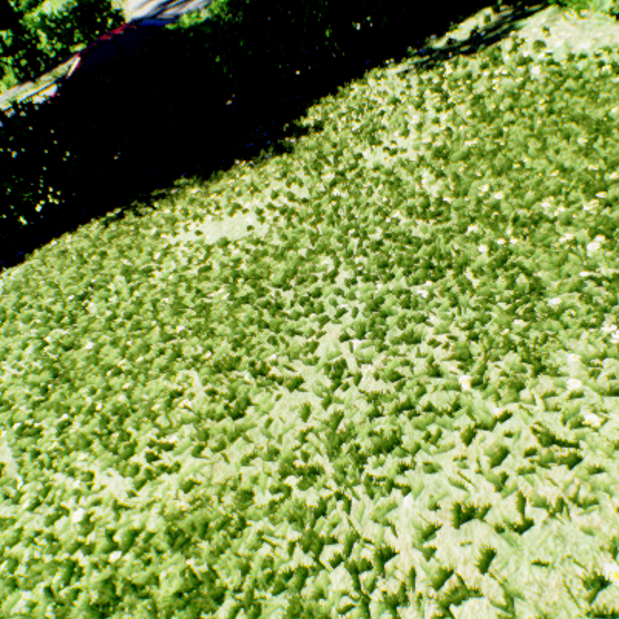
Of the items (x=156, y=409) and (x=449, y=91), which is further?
(x=449, y=91)

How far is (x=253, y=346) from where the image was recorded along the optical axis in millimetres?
3874

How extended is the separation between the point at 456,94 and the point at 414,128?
0.74 m

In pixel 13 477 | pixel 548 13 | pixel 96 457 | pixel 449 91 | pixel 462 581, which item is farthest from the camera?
pixel 548 13

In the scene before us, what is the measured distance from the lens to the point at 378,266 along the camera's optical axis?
3.84 meters

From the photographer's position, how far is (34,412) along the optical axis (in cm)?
467

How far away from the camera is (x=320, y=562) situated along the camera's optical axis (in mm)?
2075

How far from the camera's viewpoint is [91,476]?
3561 millimetres

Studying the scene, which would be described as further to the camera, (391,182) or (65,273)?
(65,273)

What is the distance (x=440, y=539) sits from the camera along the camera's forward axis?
201 centimetres

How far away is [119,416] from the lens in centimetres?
397

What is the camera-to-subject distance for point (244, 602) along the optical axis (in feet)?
7.03

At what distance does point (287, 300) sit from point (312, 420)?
1.45 m

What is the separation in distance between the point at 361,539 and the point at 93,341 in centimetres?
394

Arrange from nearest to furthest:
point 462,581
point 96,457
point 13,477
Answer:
point 462,581, point 96,457, point 13,477

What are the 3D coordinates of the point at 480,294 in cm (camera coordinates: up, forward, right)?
(10, 314, 113)

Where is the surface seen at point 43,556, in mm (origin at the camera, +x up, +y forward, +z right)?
(-1493, 3188, -1583)

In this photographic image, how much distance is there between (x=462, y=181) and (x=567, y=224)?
3.93ft

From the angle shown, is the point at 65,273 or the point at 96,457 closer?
the point at 96,457

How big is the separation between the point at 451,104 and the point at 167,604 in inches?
212

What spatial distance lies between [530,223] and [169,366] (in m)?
3.02

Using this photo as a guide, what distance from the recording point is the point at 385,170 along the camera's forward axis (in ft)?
16.7

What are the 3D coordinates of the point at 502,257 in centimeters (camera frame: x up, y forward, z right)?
(36, 323, 132)
